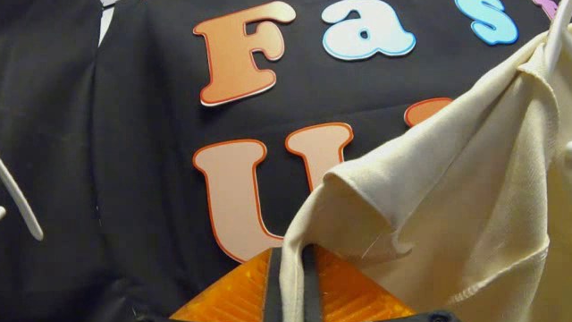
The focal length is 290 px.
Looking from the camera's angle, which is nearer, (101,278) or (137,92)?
(101,278)

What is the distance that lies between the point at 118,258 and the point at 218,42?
0.663m

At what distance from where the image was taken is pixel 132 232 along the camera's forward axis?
576 mm

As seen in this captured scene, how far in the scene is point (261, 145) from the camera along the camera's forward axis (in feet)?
1.921

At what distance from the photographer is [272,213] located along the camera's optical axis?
54.4 cm

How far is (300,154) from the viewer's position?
22.19 inches

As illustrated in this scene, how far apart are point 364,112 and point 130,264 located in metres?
0.651

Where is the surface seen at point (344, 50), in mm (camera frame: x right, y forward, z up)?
(139, 614, 291)

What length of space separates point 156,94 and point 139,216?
0.349 m

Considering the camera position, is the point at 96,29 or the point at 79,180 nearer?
the point at 79,180

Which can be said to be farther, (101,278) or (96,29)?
(96,29)

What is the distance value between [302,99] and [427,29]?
1.275ft

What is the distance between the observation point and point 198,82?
2.122 ft

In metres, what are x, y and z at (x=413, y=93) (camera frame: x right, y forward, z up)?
(0.273, 0.551, 0.155)

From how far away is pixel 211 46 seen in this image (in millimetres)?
672

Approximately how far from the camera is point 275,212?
54.3 cm

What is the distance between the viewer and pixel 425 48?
0.570m

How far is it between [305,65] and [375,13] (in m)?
0.256

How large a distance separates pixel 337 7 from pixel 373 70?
0.809ft

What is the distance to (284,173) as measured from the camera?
1.842 ft

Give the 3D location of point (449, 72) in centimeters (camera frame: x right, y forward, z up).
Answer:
(37.0, 53.9, 21.0)
